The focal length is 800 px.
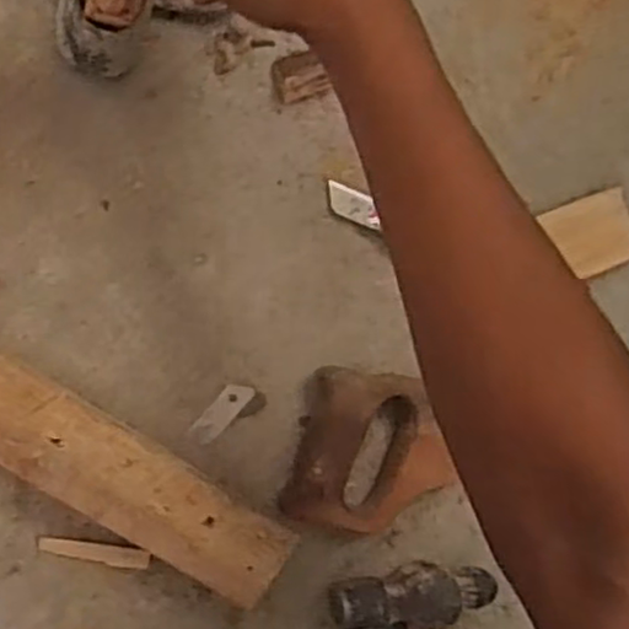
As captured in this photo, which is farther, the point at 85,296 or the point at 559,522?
the point at 85,296

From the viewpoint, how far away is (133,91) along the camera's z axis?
50.5cm

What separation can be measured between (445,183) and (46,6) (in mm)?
289

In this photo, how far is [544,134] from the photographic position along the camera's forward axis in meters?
0.60

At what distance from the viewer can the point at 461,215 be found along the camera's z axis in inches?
13.92

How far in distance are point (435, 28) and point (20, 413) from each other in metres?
0.37

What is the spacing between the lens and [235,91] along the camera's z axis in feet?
1.77

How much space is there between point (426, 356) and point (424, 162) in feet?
0.28

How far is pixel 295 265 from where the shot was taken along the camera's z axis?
0.56 m

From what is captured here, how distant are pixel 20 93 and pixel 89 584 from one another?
322 mm

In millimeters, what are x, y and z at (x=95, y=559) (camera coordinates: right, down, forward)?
(-146, 163, 503)

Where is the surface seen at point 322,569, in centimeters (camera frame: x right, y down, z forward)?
(0.2, 17.8, 56.0)

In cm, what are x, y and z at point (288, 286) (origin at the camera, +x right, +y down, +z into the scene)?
(-2.2, -1.8, 55.6)

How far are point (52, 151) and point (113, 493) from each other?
0.22m

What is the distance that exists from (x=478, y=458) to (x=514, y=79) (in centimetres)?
32.4

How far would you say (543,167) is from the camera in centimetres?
60.3

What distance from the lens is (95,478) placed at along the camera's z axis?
470 millimetres

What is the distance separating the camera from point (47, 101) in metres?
0.49

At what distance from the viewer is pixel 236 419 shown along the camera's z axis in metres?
0.54
